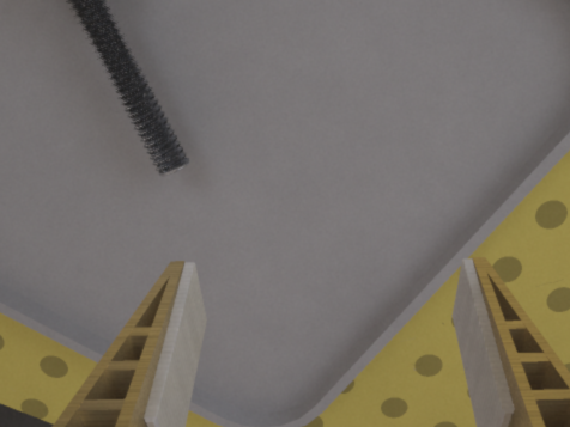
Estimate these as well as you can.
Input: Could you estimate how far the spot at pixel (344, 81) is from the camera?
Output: Somewhere near 20.9cm.
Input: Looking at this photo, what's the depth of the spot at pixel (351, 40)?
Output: The camera is 20.3cm from the spot at pixel (351, 40).
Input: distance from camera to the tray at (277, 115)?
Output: 21.7cm or so.
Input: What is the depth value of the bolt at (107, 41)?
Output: The bolt at (107, 41) sits about 19.4cm away.
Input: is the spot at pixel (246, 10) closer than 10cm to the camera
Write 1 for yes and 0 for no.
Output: 0
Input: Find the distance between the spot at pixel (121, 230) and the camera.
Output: I'd say 24.4cm.
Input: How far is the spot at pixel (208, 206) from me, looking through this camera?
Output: The spot at pixel (208, 206) sits about 23.5cm away.
